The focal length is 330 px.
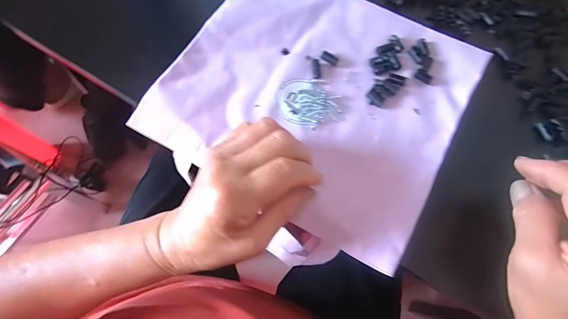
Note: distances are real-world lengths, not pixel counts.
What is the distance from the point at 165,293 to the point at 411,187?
22.8 centimetres

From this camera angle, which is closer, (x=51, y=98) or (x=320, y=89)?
(x=320, y=89)

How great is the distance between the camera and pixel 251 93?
0.319 m

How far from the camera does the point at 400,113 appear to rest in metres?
0.318

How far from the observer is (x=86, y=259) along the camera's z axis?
253mm

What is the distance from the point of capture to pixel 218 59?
32.9 centimetres

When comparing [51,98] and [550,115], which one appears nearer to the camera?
[550,115]

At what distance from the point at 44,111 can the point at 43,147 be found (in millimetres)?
158

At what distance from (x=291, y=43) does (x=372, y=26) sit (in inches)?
3.42

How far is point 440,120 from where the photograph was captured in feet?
1.026

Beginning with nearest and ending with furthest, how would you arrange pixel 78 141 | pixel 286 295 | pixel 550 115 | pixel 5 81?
1. pixel 550 115
2. pixel 286 295
3. pixel 5 81
4. pixel 78 141

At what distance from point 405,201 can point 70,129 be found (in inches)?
48.38

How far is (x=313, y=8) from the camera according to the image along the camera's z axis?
356 millimetres

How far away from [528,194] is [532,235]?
3.7cm

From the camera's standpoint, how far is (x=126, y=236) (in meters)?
0.261

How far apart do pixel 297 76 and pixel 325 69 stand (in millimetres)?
29

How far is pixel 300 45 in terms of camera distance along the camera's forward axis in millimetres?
340

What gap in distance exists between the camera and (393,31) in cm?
34.5

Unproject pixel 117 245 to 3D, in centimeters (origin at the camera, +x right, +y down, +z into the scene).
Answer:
(-12.8, 6.6, 25.7)

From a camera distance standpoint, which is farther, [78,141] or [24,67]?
[78,141]

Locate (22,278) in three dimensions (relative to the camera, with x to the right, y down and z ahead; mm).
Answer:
(-192, 87, 246)

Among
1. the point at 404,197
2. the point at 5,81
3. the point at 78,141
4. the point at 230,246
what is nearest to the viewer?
the point at 230,246

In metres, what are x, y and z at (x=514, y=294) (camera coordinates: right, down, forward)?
(0.156, 0.092, 0.227)
